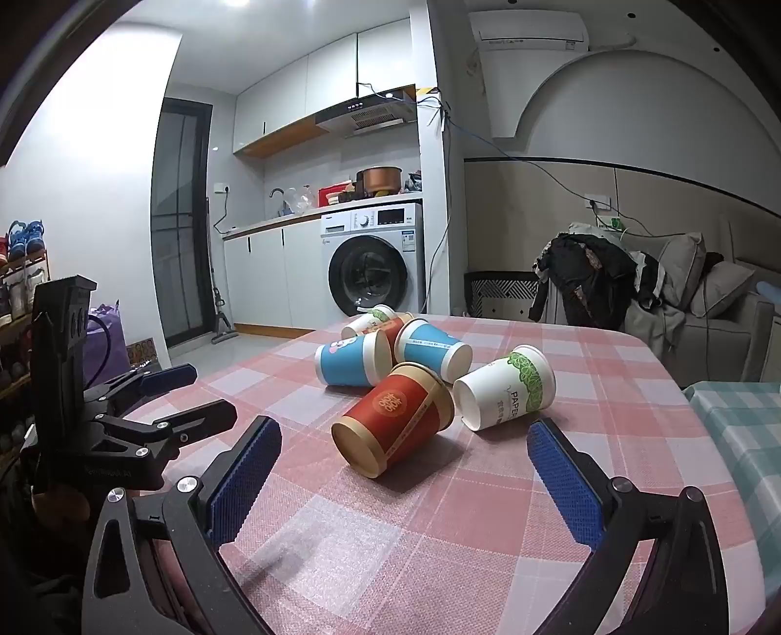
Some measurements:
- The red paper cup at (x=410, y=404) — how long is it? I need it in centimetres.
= 10.3
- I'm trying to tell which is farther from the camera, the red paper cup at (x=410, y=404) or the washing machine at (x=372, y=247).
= washing machine
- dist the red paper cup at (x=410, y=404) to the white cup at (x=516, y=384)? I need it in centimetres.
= 10.7
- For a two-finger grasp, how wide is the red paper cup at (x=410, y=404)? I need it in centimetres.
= 6.0
